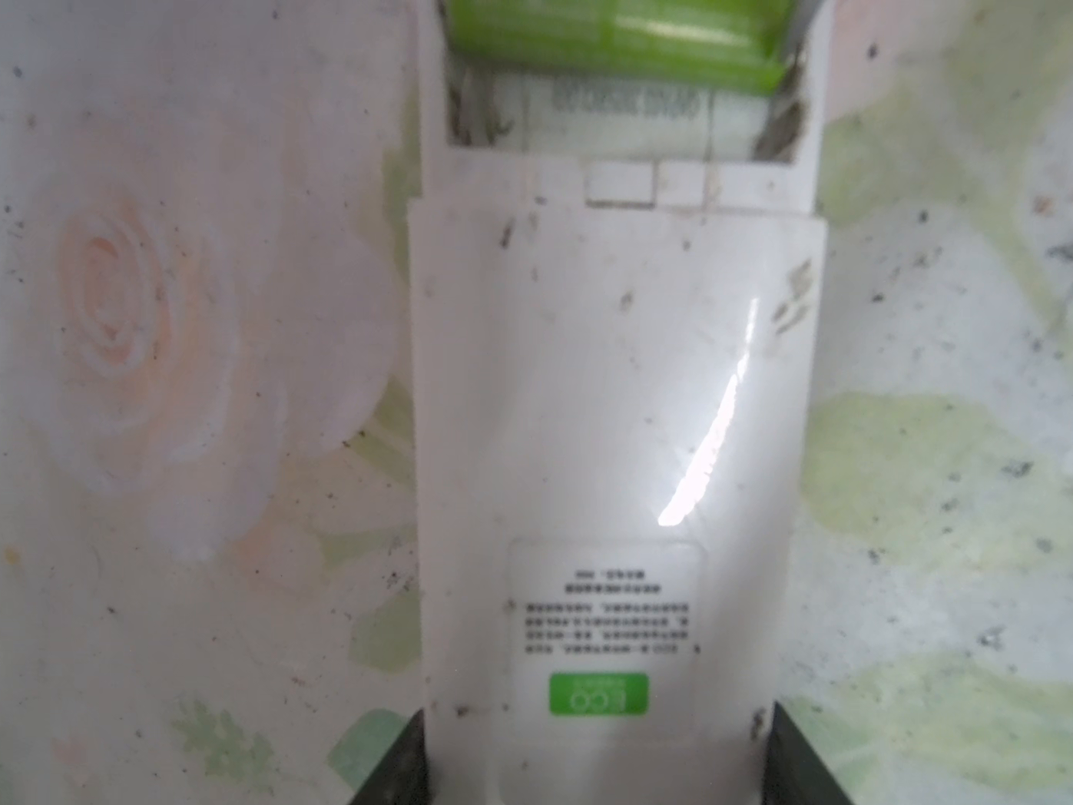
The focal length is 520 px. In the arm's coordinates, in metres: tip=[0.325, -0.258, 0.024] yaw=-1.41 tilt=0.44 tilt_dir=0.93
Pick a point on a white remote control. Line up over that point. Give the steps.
White remote control: pixel (597, 446)
Where the gripper would land: (592, 742)
Error right in the picture: about 0.006 m
Error up in the picture: about 0.053 m
Picture right, in the arm's axes = (cos(yaw), sin(yaw)) = (cos(-1.41), sin(-1.41)) = (0.160, -0.987)
Picture up, in the arm's axes = (-sin(yaw), cos(yaw)) = (0.987, 0.160)
Move = error right * picture right + error up * picture up = 0.006 * (0.160, -0.987) + 0.053 * (0.987, 0.160) = (0.053, 0.003) m
Target = tip + move = (0.325, -0.258) + (0.053, 0.003) = (0.378, -0.255) m
Length of the move = sqrt(0.053^2 + 0.003^2) = 0.053 m
Already lined up (within 0.02 m)? 0.053 >= 0.02, so no
